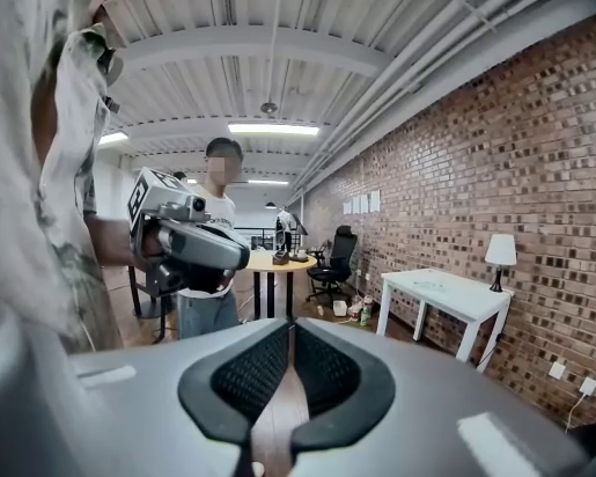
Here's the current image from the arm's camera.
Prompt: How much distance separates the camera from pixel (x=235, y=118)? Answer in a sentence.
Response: Pixel (x=235, y=118) appears at a camera distance of 2481 millimeters.

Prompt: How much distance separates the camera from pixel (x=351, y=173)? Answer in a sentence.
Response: Pixel (x=351, y=173) appears at a camera distance of 2923 millimeters.

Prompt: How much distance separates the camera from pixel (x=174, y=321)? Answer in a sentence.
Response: Pixel (x=174, y=321) appears at a camera distance of 1614 millimeters.

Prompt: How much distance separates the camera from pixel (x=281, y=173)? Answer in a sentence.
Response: Pixel (x=281, y=173) appears at a camera distance of 4619 millimeters.

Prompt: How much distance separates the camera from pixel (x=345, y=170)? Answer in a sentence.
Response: Pixel (x=345, y=170) appears at a camera distance of 3156 millimeters.

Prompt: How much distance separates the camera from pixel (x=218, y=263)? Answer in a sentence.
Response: Pixel (x=218, y=263) appears at a camera distance of 149 millimeters.

